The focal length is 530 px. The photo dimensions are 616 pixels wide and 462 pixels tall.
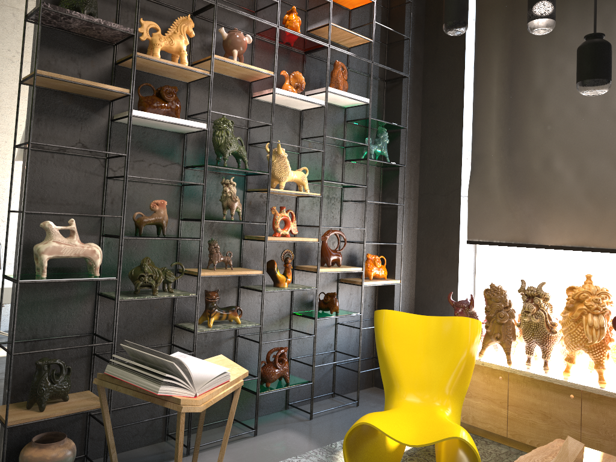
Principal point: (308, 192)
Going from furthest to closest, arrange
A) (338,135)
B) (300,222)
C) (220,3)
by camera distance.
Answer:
(338,135)
(300,222)
(220,3)

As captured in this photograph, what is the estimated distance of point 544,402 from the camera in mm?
3324

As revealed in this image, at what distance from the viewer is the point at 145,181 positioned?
10.7 feet

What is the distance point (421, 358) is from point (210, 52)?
2391 mm

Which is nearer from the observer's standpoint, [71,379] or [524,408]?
[71,379]

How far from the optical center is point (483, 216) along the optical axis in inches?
173

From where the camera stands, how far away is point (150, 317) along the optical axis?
3.27m

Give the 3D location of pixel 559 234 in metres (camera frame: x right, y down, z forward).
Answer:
(1.85, 0.31, 3.92)

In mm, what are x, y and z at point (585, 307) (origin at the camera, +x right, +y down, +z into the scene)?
(1613, 666, 3092)

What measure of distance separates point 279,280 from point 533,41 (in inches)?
106

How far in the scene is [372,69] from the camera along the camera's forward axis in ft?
14.2

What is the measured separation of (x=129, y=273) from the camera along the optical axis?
9.88ft

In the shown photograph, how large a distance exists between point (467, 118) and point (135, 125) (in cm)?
283

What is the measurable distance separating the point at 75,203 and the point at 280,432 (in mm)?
1993

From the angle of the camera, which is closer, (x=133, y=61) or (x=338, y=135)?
(x=133, y=61)

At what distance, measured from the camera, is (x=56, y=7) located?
267cm

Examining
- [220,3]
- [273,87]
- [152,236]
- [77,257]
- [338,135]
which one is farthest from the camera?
[338,135]

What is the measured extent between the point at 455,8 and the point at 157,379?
2264 mm

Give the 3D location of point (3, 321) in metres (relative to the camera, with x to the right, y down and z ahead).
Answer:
(-1.59, 0.67, 2.78)

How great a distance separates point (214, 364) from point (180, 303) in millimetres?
731

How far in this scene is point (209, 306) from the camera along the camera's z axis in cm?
335

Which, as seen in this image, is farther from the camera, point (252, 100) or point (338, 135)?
point (338, 135)

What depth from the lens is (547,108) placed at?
4.05m
